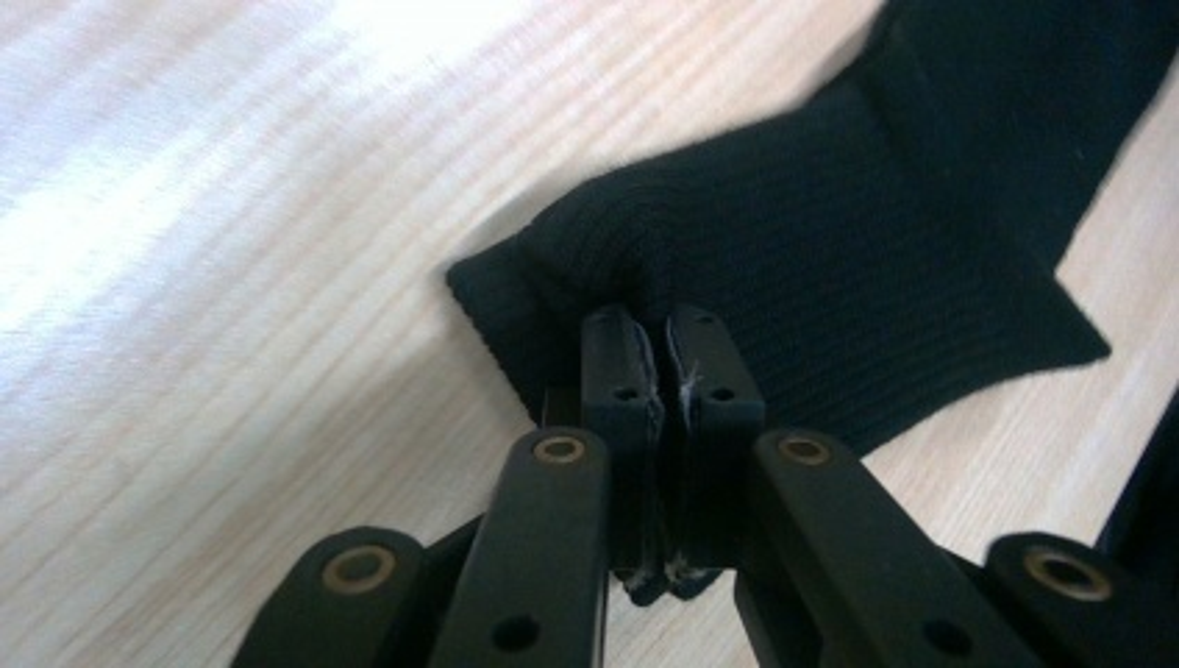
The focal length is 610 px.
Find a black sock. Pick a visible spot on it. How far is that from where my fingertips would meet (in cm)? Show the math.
Where the fingertips would meet: at (641, 374), depth ≈ 11.4 cm
Black sock: at (860, 224), depth ≈ 13.3 cm
Forward = object depth - fingertip depth = 13.3 - 11.4 = 1.9 cm
Right of the fingertips ≈ 5.0 cm
Down from the fingertips ≈ -3.2 cm
Straight-line distance = √(forward² + right² + down²) = √(1.9² + 5.0² + (-3.2)²) = 6.2 cm
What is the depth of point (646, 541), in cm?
8.3
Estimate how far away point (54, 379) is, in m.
0.089
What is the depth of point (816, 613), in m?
0.056
